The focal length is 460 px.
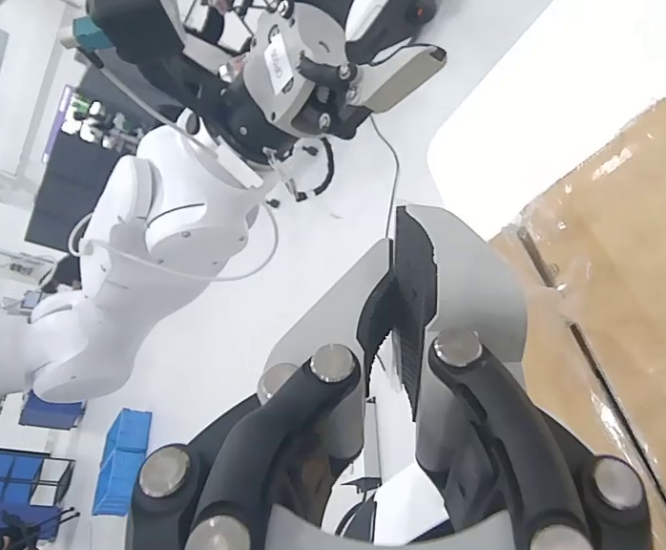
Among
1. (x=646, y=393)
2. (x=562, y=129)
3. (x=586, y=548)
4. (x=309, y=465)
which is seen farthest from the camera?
(x=562, y=129)

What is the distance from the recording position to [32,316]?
1.772 feet

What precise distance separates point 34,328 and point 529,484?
22.68 inches

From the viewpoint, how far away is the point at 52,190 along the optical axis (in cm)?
508.4

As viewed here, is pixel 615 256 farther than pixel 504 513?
Yes

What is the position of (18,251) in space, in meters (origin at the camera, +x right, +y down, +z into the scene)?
(-3.775, -0.279, 5.908)

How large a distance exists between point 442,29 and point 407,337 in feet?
6.926

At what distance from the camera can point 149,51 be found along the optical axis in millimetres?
226

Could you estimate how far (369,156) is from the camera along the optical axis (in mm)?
2113

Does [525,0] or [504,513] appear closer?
[504,513]

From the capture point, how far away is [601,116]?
0.446m

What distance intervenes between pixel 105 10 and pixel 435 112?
173.3 centimetres

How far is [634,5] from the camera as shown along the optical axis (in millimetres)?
443

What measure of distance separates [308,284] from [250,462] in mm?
2153

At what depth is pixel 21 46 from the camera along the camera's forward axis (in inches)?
233.33

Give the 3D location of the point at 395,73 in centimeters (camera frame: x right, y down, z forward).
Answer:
(2.7, -9.6, 21.1)

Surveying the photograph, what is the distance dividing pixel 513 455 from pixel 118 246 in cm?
34.9

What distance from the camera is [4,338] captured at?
508mm

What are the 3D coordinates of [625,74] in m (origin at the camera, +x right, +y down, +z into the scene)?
(0.310, -0.216, 0.434)

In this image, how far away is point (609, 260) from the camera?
0.779ft

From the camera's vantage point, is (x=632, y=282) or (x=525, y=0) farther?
(x=525, y=0)

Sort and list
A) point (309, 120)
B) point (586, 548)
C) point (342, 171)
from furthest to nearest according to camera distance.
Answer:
point (342, 171) → point (309, 120) → point (586, 548)

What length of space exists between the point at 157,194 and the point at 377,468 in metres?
1.361
